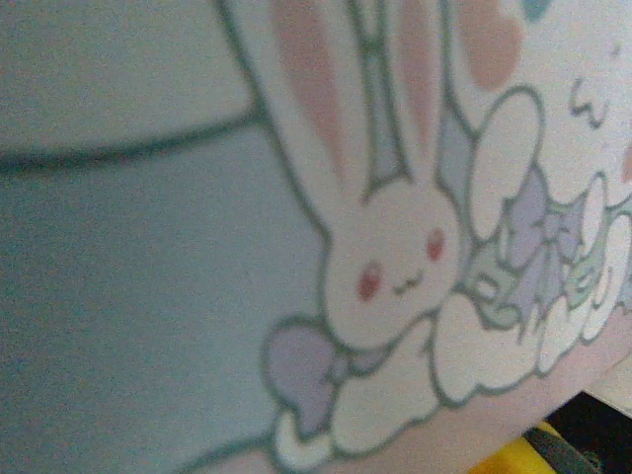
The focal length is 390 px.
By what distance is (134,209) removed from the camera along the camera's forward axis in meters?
0.035

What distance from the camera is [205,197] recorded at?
1.50 inches

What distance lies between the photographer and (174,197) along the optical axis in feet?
0.120
